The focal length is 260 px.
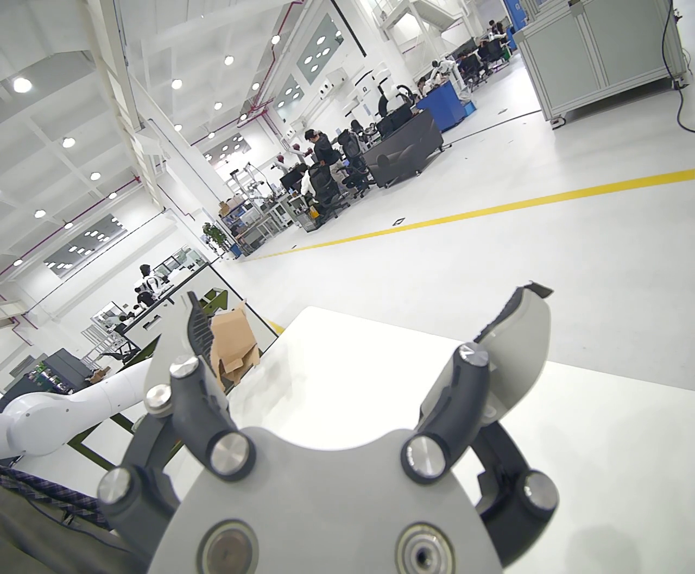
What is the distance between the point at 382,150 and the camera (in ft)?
8.834

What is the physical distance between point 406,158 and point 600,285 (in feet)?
7.171

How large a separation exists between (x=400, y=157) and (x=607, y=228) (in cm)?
197.7

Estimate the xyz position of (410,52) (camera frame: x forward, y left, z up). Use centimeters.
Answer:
(442.3, -118.2, 395.7)

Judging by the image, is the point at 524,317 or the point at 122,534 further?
the point at 524,317

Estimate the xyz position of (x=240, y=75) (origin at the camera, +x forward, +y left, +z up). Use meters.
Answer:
(5.315, 2.245, 4.239)

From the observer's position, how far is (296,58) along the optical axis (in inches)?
218.58

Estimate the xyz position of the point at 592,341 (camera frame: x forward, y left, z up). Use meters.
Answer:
(0.807, -0.829, -0.226)

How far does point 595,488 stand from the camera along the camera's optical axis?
0.618 feet

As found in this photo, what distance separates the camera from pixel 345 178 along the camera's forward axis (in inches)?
130.11

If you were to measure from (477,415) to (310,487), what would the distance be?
4.5 cm

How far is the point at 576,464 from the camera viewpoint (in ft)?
0.686

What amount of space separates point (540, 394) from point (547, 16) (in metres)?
2.698

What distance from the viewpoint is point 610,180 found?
129.4 centimetres

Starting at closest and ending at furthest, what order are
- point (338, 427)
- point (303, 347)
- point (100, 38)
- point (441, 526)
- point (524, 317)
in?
point (441, 526) < point (524, 317) < point (338, 427) < point (303, 347) < point (100, 38)

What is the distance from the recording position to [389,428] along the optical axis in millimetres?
353

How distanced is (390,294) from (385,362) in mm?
1229

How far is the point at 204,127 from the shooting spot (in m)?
5.512

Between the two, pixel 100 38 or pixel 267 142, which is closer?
pixel 100 38

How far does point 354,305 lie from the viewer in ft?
5.901

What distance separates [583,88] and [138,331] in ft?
11.302

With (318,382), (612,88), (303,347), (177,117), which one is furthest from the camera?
(177,117)
